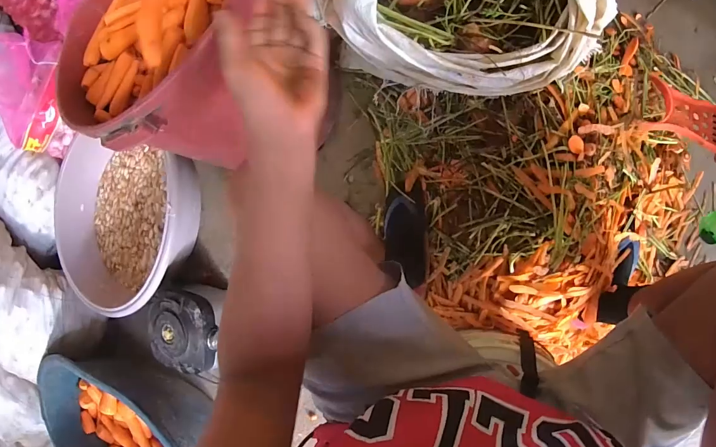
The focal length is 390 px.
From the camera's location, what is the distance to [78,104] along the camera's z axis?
0.587 metres

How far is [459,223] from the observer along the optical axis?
74.4cm

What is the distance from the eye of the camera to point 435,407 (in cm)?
29.6

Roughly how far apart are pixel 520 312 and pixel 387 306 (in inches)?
13.14

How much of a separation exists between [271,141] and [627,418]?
44.9 centimetres

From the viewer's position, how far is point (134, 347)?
1.061m

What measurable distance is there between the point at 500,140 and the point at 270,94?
48.2cm

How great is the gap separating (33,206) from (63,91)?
2.163ft

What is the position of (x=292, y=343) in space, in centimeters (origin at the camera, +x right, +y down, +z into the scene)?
(-5.8, 10.5, 32.9)

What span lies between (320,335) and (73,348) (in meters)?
0.931

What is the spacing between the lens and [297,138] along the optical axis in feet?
1.045

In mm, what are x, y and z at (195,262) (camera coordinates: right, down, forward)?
(-464, 114, 1041)

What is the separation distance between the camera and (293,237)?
1.094ft

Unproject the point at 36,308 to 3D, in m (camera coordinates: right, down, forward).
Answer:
(-0.947, 0.263, 0.832)

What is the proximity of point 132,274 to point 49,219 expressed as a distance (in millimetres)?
374

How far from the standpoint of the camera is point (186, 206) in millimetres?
932

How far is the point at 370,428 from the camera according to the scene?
262 millimetres

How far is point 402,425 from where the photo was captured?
26.7cm
